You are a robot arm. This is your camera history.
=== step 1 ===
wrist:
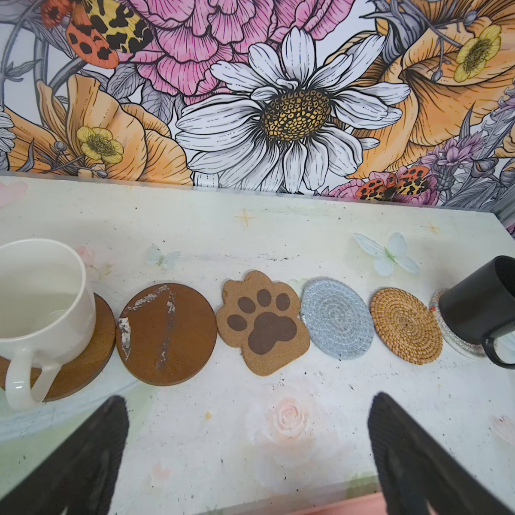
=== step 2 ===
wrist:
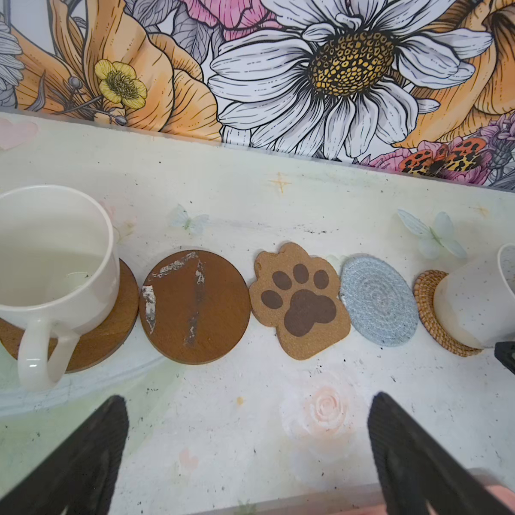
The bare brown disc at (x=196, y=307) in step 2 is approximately 10.9 centimetres in width.
